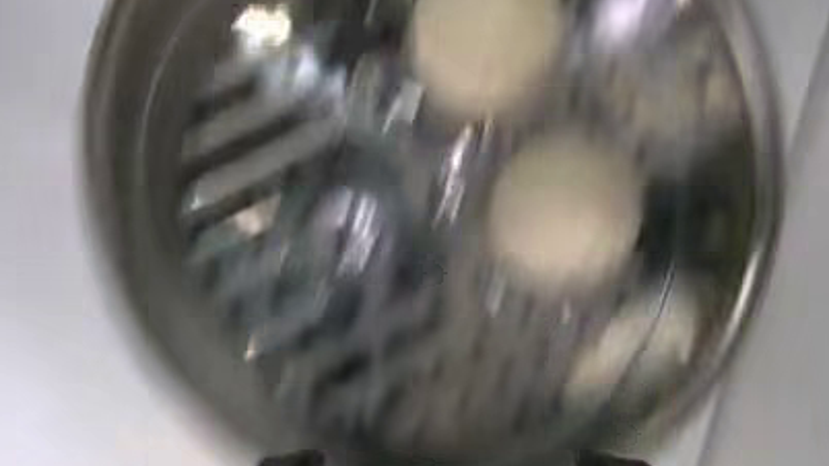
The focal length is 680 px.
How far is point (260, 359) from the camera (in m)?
0.328
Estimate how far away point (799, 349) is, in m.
0.533
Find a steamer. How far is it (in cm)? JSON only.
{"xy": [269, 231], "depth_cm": 33.2}
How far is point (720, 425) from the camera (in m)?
0.533
